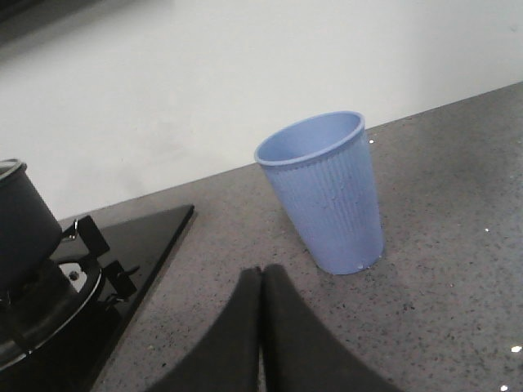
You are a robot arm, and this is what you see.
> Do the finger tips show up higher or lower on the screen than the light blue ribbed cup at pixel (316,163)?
lower
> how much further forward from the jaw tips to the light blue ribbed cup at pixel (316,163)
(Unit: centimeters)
14 cm
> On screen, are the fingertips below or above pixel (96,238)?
below
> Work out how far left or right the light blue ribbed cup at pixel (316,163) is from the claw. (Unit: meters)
right: 0.03 m
